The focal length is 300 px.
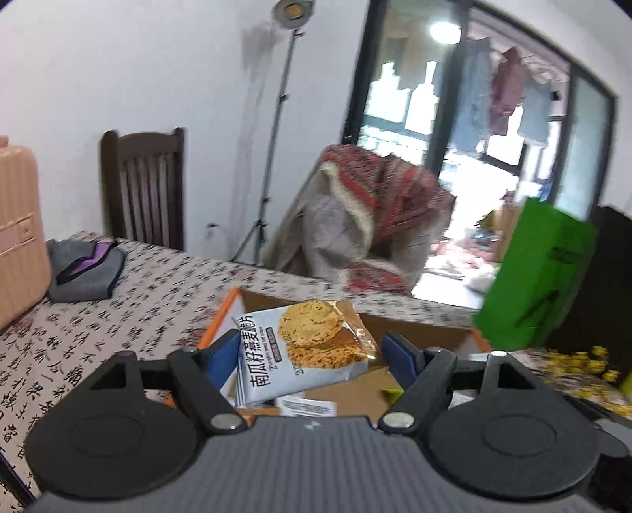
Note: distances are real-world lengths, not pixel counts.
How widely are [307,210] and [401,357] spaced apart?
3.204ft

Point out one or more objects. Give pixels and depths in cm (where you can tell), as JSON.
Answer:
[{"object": "grey oat-cookie packet", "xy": [304, 347], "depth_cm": 14.2}, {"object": "grey pouch", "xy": [85, 270], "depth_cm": 39.1}, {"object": "pink suitcase", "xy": [17, 236]}, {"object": "box floor", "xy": [359, 400], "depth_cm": 31.9}]

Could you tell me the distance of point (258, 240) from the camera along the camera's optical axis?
5.683ft

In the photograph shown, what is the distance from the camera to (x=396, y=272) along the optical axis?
1131mm

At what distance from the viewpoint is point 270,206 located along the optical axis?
5.510ft

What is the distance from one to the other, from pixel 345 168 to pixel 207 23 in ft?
2.72

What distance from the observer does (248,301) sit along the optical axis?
0.37m

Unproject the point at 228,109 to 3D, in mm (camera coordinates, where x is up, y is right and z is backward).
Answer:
(795, -440, -1343)

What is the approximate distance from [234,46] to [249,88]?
338 mm

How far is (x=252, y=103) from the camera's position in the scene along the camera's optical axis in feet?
4.72

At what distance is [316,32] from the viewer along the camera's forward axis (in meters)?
1.30

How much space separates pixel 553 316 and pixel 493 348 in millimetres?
157

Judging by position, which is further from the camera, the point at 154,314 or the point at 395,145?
the point at 395,145

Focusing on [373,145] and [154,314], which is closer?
[154,314]

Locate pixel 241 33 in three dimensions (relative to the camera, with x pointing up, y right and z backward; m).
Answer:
(1.189, -0.374, -1.152)

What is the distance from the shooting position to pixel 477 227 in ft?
10.48

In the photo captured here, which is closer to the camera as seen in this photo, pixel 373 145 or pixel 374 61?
pixel 374 61

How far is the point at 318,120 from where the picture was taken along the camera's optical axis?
5.170 feet
